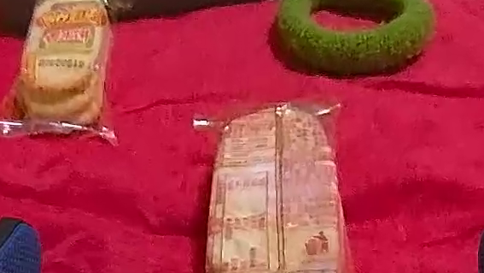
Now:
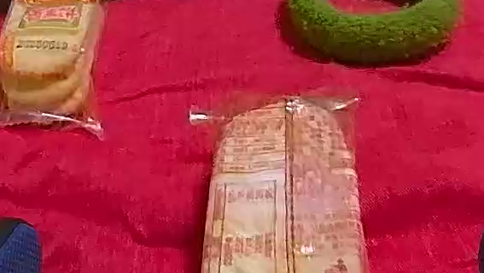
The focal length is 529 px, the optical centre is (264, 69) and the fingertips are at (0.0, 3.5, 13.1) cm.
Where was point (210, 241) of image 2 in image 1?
[213, 221]
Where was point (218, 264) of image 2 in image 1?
[220, 238]
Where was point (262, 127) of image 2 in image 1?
[256, 128]
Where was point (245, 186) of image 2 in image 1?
[242, 176]
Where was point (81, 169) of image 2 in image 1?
[98, 172]
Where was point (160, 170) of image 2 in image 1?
[168, 171]
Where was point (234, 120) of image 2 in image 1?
[231, 124]
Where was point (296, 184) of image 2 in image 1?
[284, 173]
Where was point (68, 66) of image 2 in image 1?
[84, 82]
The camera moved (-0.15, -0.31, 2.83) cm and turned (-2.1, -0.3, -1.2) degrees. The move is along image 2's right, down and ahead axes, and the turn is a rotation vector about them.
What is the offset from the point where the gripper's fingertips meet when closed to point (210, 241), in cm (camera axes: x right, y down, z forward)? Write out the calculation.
Match in image 1: (213, 221)
Lens distortion: small
With the camera's turn undone = (213, 221) rotated by (2.1, 0.3, 1.2) degrees = (213, 199)
Disparity in y = 199 - 241 = -42 px
Pixels from centre = 199 - 69 = 130 px
Depth = (focal length * move down - pixels from centre * move ahead) / disparity = (529 * (-0.31) - 130 * 2.83) / (-42) = (-163.99 - 367.9) / (-42) = -531.89 / (-42) = 12.7 cm
Right of the camera: about -1.4 cm
Down from the camera: about 4.3 cm
From the fingertips = (right, down, depth) - fingertips = (-1.4, 4.3, 12.7) - (0.0, 3.5, 13.1) = (-1.4, 0.8, -0.4) cm
Is that point where the fingertips would close? yes
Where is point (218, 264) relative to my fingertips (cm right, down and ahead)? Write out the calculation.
Match in image 1: (220, 238)
Lens distortion: large, but it has little effect on this depth
With the camera's turn undone = (220, 238) rotated by (2.1, 0.3, 1.2) degrees = (220, 216)
Disparity in y = 216 - 264 = -48 px
Pixels from centre = 216 - 69 = 147 px
Depth = (focal length * move down - pixels from centre * move ahead) / disparity = (529 * (-0.31) - 147 * 2.83) / (-48) = (-163.99 - 416.01) / (-48) = -580 / (-48) = 12.1 cm
Right of the camera: about -1.1 cm
Down from the camera: about 4.7 cm
From the fingertips = (right, down, depth) - fingertips = (-1.1, 4.7, 12.1) - (0.0, 3.5, 13.1) = (-1.1, 1.2, -1.0) cm
Is that point where the fingertips would close? yes
